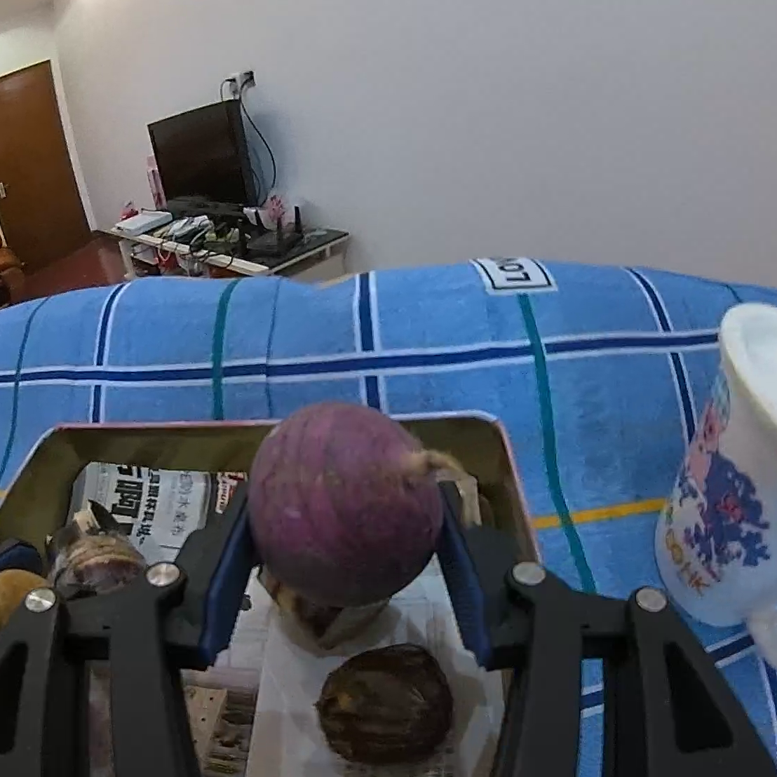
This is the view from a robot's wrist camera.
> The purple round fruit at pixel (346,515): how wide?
1.7 inches
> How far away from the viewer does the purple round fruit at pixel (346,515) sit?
3.3 inches
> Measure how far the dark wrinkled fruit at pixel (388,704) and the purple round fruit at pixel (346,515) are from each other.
2.4 inches
